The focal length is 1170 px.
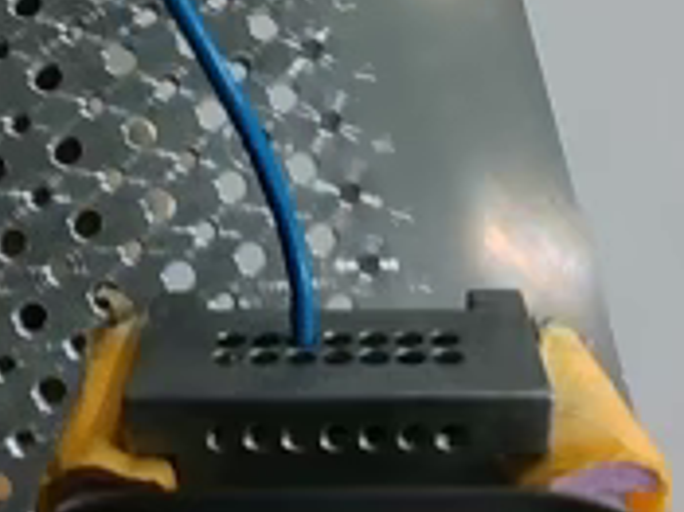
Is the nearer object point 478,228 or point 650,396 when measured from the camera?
point 478,228

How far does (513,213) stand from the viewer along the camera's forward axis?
325mm

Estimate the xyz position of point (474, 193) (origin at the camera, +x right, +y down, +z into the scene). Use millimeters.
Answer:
(37, -17, 323)

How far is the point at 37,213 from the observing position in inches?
12.03

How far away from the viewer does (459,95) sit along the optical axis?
0.322m

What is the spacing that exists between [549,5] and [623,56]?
0.026 metres

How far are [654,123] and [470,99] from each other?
5.7cm

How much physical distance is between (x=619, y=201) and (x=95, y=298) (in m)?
0.150

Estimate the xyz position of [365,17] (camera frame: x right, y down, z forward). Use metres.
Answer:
(0.006, -0.065, 0.318)

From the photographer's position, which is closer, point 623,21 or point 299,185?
point 299,185

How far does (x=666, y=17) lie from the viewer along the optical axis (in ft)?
1.108

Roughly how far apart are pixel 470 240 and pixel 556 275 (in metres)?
0.026

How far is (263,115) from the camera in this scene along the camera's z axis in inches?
12.35

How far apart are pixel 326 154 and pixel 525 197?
0.057 metres

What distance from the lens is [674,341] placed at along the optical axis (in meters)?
0.346

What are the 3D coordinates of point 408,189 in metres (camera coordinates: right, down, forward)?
(0.018, -0.018, 0.320)

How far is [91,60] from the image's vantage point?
1.006ft

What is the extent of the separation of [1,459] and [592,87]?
191 millimetres

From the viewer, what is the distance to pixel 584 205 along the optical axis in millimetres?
337

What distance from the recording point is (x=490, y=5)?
32.3 centimetres

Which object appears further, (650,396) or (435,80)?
(650,396)
